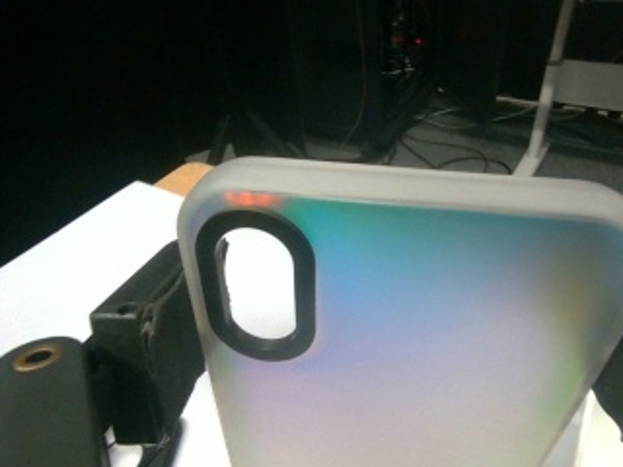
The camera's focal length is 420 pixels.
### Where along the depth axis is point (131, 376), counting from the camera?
2.8 inches

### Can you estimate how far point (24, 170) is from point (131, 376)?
48.1 inches

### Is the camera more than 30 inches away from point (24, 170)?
yes

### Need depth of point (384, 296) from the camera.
2.7 inches

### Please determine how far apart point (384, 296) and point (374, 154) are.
68.6 inches

